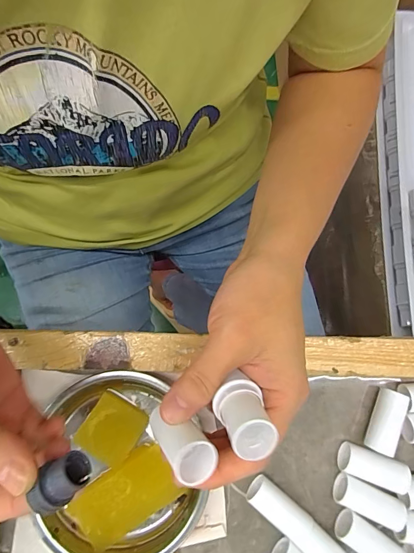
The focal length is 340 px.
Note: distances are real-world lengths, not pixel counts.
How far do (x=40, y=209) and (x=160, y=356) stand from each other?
202 mm

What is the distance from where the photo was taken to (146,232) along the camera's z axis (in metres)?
0.363

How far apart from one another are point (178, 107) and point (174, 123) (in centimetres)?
1.3

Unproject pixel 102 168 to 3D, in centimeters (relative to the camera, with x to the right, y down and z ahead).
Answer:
(-8.3, -8.6, 26.7)

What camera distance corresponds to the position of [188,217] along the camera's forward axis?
373 millimetres

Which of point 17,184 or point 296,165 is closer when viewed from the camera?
point 296,165

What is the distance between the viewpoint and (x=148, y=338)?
0.254 metres

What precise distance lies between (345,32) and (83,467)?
31.8 centimetres

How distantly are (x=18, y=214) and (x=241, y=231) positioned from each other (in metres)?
0.250

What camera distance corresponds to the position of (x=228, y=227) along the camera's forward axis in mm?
420

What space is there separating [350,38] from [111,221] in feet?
0.811

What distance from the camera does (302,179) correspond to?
9.04 inches

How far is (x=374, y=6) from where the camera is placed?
0.225 metres

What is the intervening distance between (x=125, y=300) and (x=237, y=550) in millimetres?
270

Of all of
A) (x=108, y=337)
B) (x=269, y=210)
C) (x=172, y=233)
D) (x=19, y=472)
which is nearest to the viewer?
(x=19, y=472)

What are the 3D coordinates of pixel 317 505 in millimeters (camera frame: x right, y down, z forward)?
(84, 174, 255)

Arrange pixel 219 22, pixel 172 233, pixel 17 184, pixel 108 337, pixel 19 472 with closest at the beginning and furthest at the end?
1. pixel 19 472
2. pixel 219 22
3. pixel 108 337
4. pixel 17 184
5. pixel 172 233

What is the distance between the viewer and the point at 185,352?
253 millimetres

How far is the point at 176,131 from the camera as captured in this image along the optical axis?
9.47 inches

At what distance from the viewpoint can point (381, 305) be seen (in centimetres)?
47.6

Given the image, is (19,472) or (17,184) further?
(17,184)

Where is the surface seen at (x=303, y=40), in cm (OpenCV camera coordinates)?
(7.2, -17.6, 25.1)

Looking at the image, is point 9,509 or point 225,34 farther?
point 225,34
